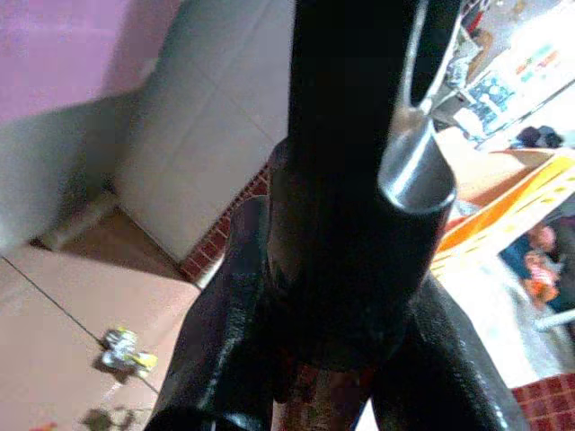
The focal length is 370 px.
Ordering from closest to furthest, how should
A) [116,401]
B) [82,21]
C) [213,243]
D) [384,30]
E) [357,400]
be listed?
[384,30]
[357,400]
[82,21]
[116,401]
[213,243]

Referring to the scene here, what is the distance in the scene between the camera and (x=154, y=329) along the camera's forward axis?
0.84m

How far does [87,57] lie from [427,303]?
21.68 inches

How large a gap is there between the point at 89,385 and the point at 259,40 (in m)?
0.72

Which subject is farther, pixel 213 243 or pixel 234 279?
pixel 213 243

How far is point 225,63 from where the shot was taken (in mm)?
683

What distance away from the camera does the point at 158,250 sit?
966 mm

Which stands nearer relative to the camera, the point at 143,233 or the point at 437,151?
the point at 437,151

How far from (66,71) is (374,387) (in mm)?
541

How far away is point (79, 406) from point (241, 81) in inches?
26.63

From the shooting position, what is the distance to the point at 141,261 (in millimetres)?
919

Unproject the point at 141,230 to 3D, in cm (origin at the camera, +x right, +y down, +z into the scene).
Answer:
(-39.2, 4.4, 96.7)

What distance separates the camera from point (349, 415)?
7.2 cm

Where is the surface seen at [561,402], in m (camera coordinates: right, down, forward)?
(0.643, 0.450, 0.875)

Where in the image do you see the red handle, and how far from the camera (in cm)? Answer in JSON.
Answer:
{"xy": [316, 399], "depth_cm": 6.8}

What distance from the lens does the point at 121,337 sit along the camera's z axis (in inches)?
30.43

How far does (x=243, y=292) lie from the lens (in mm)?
62

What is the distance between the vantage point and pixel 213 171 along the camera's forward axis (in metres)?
0.80
